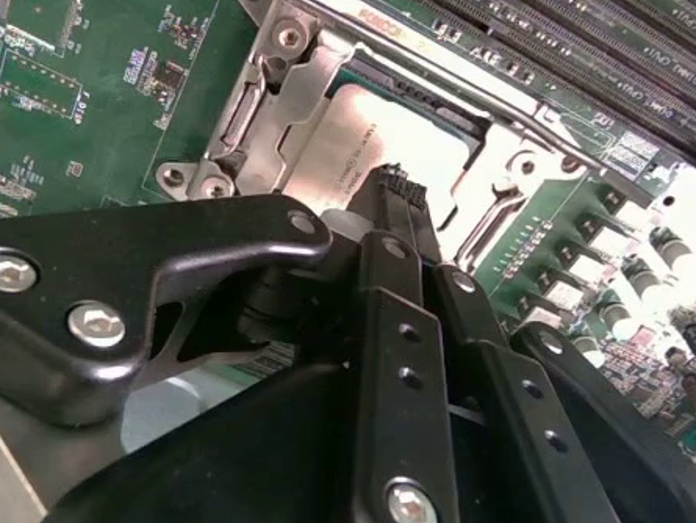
From where this photo was taken, how far away is the cpu cover at pixel x=269, y=83? I need it in millimeters. Answer in JSON. Answer: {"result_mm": 155}
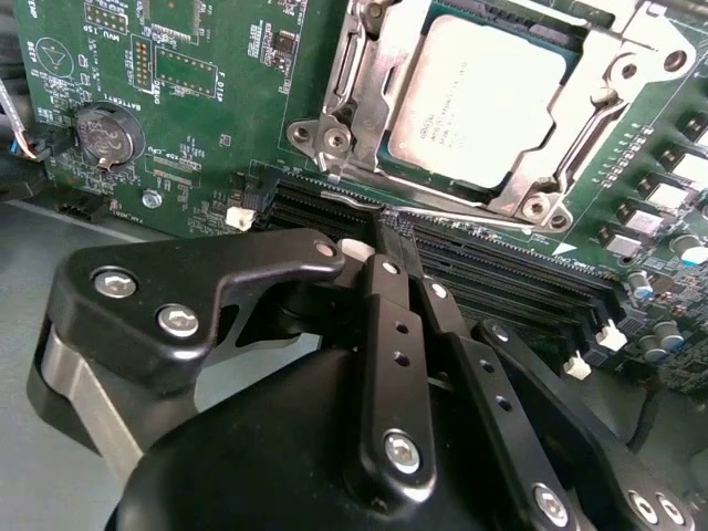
From where this photo was taken, how far away is the memory slot latches at pixel x=606, y=331? I need it in millimeters. Answer in JSON. Answer: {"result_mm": 160}
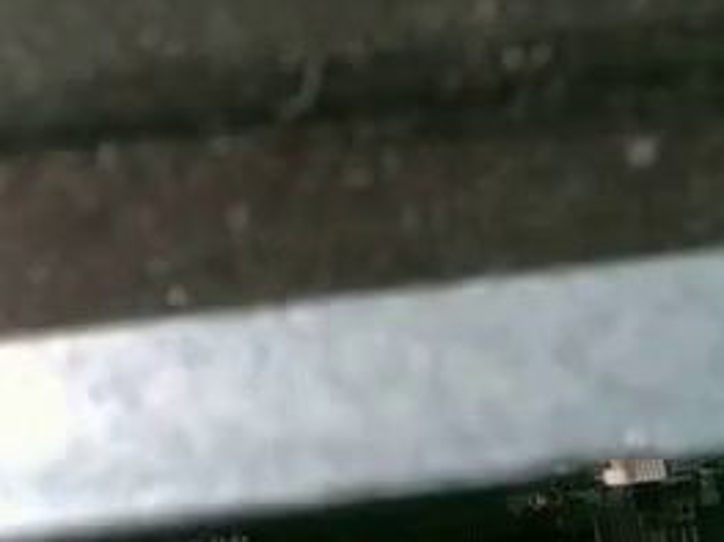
From where this photo was taken, how far away is the case wall at pixel x=243, y=75? I need it in millimeters. Answer in JSON. Answer: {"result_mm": 28}
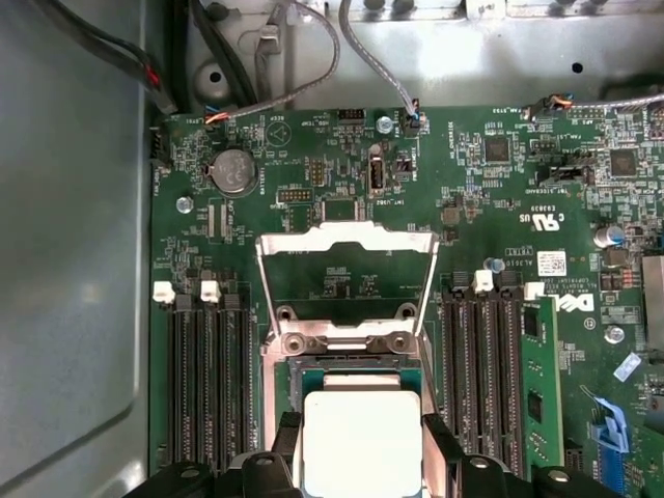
From where this photo was taken, how far away is the cover at pixel x=344, y=231? I need it in millimeters. Answer in JSON. Answer: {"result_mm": 134}
